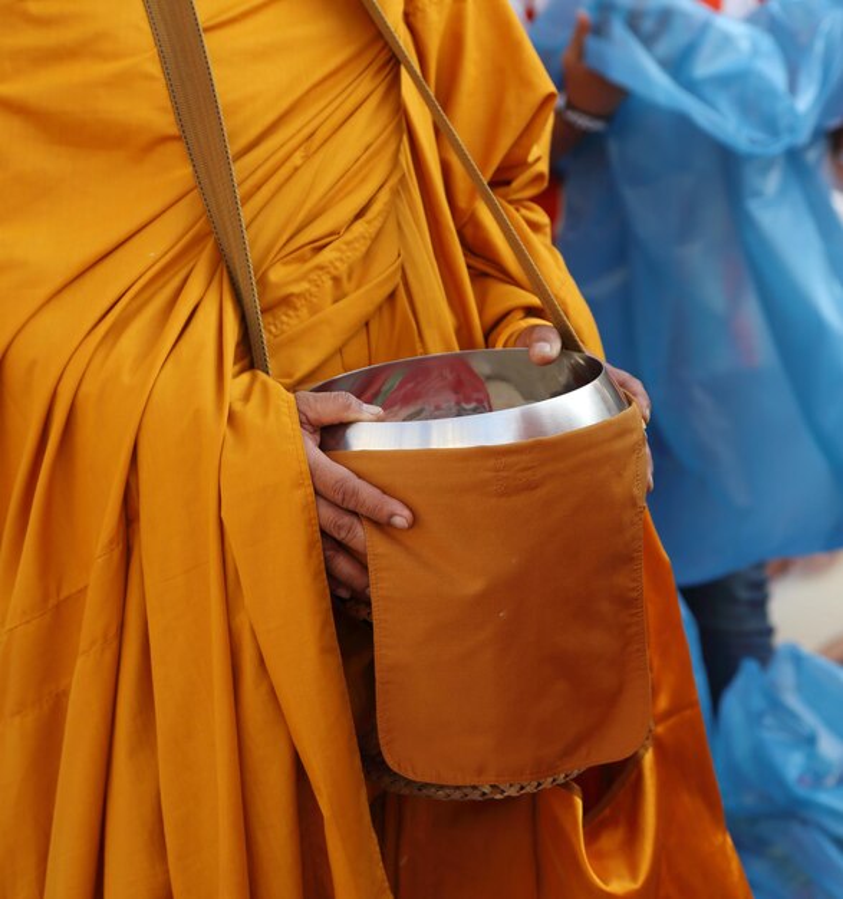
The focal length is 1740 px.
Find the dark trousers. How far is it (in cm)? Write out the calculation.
Position in the image: (731, 623)
Opposite edges: (715, 707), (741, 570)
Size in the image = √((741 − 715)² + (707 − 570)²) = 139 px
True size ≈ 15.3 cm
Depth = focal length × true size ÷ size in the image = 1740 × 15.3 ÷ 139 = 191.5 cm
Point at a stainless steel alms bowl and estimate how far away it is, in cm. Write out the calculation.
Position in the image: (474, 401)
Opposite edges: (313, 389), (615, 389)
Size in the image = 615 − 313 = 302 px
True size ≈ 21.3 cm
Depth = focal length × true size ÷ size in the image = 1740 × 21.3 ÷ 302 = 122.7 cm
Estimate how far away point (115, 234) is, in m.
1.14
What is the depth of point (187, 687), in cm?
113.3
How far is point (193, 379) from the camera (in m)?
1.13
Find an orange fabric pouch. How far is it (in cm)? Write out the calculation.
Position in the image: (510, 606)
Opposite edges: (481, 784), (536, 440)
Size in the image = √((536 − 481)² + (784 − 440)²) = 348 px
True size ≈ 22.1 cm
Depth = focal length × true size ÷ size in the image = 1740 × 22.1 ÷ 348 = 110.5 cm
